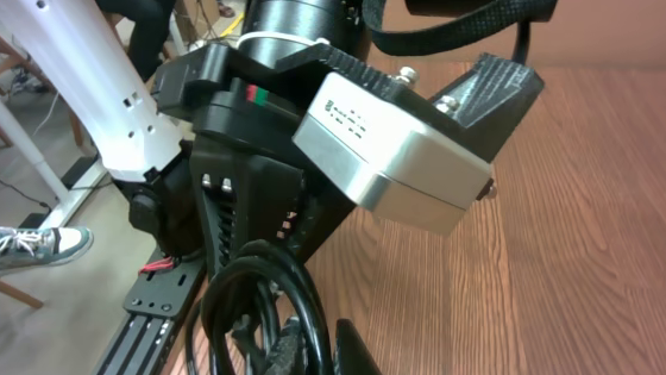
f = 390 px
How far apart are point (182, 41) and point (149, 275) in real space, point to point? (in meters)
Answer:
around 3.118 meters
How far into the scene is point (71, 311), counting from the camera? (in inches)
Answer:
around 52.9 inches
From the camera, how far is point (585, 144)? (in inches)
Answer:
around 25.1 inches
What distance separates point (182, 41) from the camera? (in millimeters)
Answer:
around 3116 millimeters
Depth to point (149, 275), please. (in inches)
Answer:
around 17.8 inches
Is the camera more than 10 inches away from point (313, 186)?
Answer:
no
